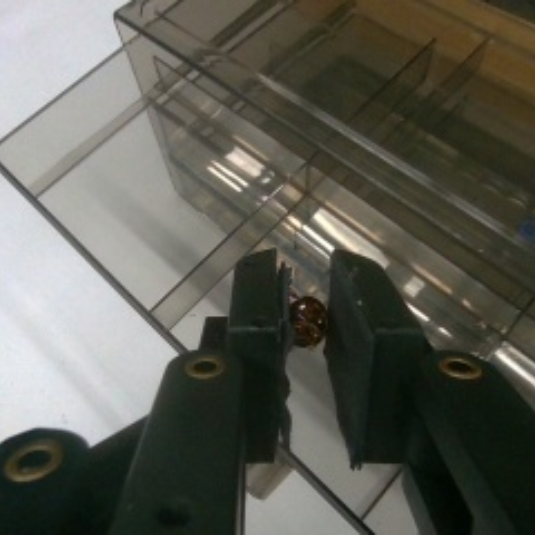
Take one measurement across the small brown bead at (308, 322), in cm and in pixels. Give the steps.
True size ≈ 1.1 cm
Endpoints: (308, 297), (308, 346)
Apparent size = 346 − 297 = 49 px
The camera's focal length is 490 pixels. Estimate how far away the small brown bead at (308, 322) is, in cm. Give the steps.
Distance from the camera = focal length × true size ÷ apparent size = 490 × 1.1 ÷ 49 = 11.0 cm
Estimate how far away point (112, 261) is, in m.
0.241
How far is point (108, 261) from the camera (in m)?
0.241
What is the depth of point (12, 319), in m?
0.231
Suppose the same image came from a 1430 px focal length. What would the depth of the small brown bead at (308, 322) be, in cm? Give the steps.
Distance from the camera = focal length × true size ÷ apparent size = 1430 × 1.1 ÷ 49 = 32.1 cm
